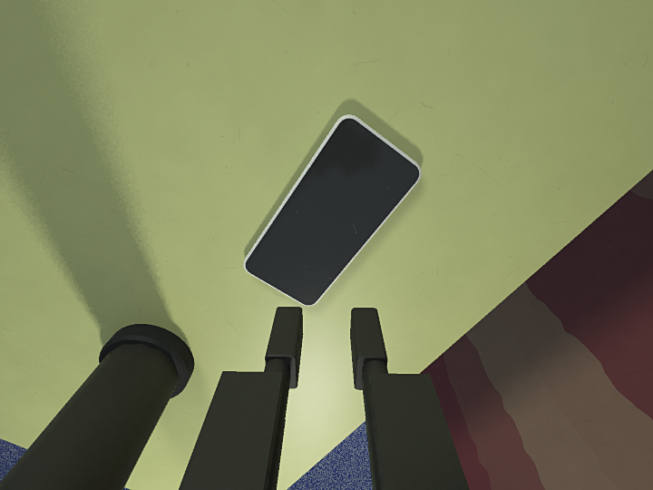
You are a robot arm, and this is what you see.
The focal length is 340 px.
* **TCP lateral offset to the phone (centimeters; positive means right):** 0.3
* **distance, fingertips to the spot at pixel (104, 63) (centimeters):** 24.6
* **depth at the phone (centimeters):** 27.7
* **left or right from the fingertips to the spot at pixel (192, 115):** left
